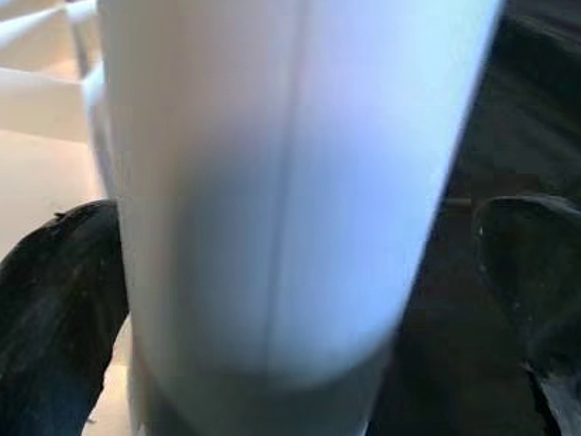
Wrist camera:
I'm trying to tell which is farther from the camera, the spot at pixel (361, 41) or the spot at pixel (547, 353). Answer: the spot at pixel (547, 353)
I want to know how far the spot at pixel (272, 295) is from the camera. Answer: 2.4 in
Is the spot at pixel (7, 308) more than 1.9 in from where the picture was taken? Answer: yes
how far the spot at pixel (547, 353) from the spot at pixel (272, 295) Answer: 1.7 in
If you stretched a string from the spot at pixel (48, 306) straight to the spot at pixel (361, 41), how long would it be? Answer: 1.9 in
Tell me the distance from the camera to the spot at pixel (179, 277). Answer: 2.4 in
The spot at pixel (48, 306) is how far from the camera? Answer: 2.6 in
